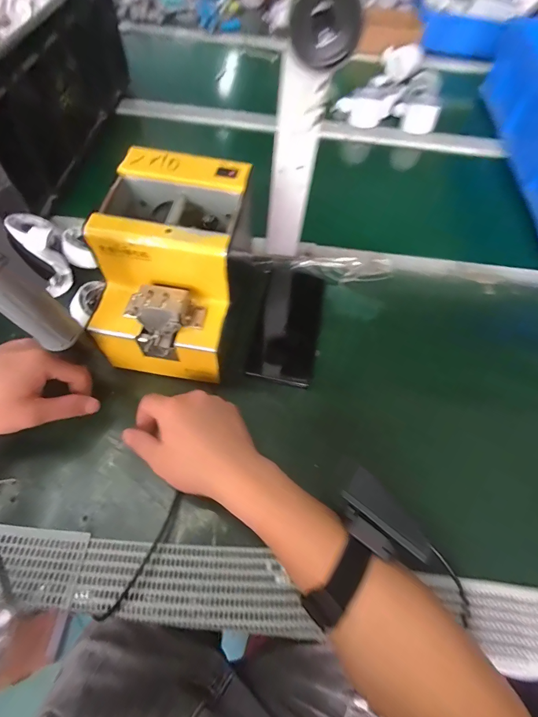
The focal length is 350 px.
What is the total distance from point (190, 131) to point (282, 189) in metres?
0.466

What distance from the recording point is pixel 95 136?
1.975ft

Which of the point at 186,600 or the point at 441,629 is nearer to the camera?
the point at 441,629

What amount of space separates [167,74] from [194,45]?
0.327ft

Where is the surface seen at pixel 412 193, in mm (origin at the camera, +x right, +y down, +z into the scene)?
(289, -334, 711)

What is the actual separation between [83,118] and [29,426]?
1.761 ft

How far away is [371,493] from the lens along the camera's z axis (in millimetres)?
272

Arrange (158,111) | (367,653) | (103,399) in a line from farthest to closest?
(158,111) > (103,399) > (367,653)

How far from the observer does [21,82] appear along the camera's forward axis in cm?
42.2

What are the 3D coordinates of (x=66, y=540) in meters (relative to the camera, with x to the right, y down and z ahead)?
(-0.177, 0.159, 0.307)

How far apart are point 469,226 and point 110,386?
70.0 centimetres

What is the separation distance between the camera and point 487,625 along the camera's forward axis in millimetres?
294

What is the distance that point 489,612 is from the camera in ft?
0.984

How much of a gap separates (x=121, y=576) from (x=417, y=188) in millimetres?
794

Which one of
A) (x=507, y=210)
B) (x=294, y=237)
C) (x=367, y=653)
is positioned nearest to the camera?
(x=367, y=653)

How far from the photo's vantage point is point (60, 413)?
320 mm

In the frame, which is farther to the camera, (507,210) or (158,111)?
(158,111)

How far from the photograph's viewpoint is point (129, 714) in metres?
0.340

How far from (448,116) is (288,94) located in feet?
2.215

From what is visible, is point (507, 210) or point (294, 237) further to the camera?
point (507, 210)

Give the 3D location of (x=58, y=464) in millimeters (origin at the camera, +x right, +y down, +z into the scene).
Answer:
(-207, 104, 346)

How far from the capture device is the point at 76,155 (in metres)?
0.559

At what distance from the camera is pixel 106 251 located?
1.024 feet
